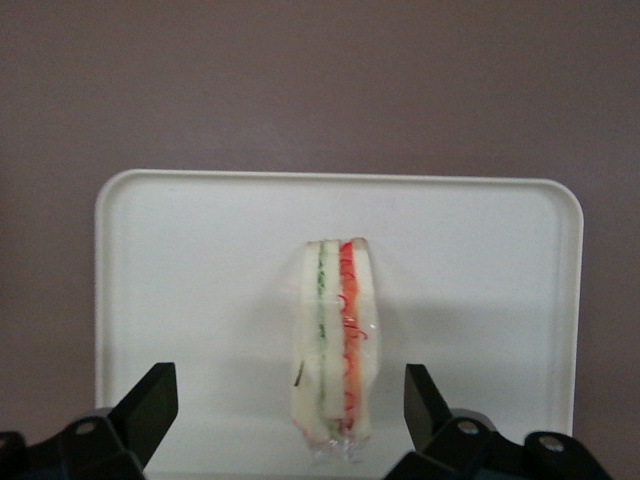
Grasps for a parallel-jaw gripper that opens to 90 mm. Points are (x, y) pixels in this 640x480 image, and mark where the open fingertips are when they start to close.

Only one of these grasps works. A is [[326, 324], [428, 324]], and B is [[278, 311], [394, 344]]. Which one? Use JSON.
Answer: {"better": "B", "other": "finger_hits_object"}

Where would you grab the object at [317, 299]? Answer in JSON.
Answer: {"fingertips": [[280, 332], [389, 335]]}

